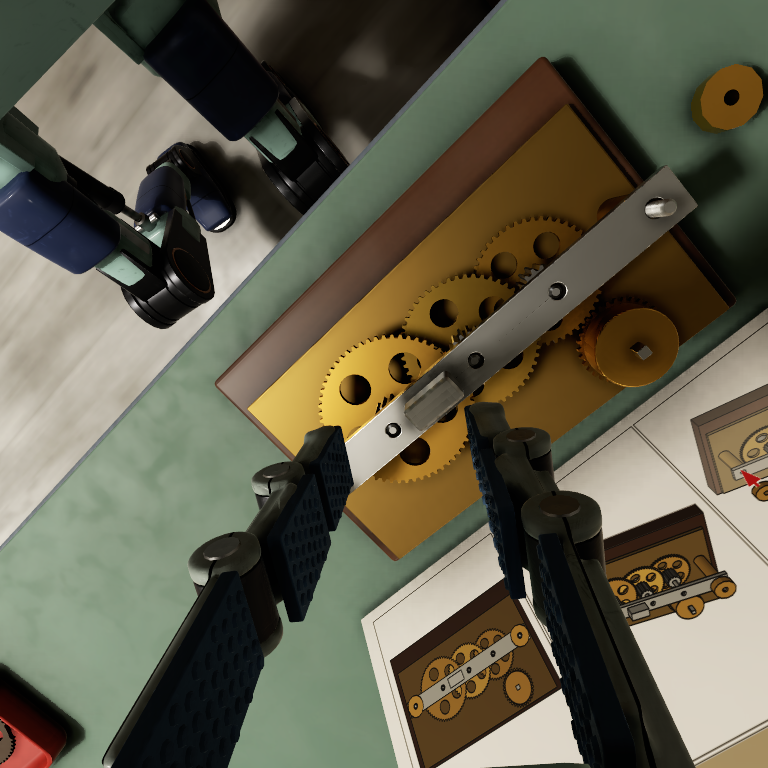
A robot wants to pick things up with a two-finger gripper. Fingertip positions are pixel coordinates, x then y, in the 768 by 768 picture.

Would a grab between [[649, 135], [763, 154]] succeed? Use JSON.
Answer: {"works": false, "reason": "slips"}

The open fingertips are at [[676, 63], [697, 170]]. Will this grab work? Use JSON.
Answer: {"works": false, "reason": "slips"}

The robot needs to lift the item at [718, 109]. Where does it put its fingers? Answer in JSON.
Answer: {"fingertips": [[702, 50], [730, 155]]}

